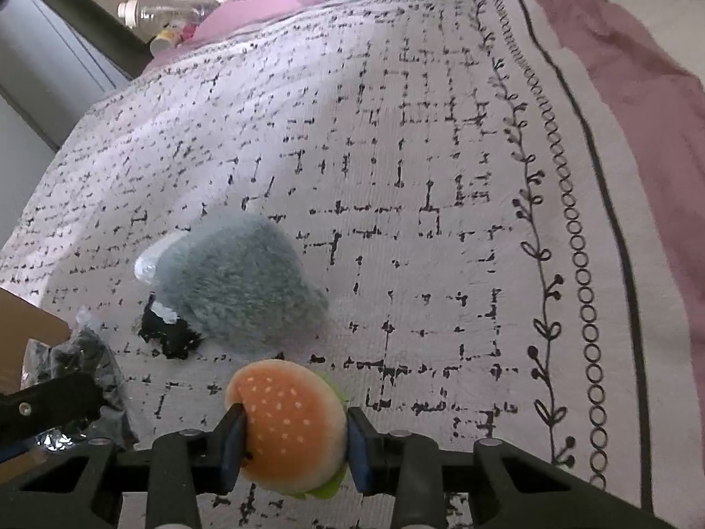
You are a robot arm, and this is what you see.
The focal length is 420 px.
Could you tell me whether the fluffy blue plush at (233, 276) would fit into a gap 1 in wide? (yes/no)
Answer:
No
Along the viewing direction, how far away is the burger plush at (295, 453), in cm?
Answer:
The distance from the camera to the burger plush at (295, 453) is 11.3 cm.
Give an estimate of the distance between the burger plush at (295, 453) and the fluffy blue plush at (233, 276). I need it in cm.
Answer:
The distance separating the burger plush at (295, 453) and the fluffy blue plush at (233, 276) is roughly 9.9 cm.
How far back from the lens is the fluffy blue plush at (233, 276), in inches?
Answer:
Seen from the camera, the fluffy blue plush at (233, 276) lies at a depth of 7.5 in.
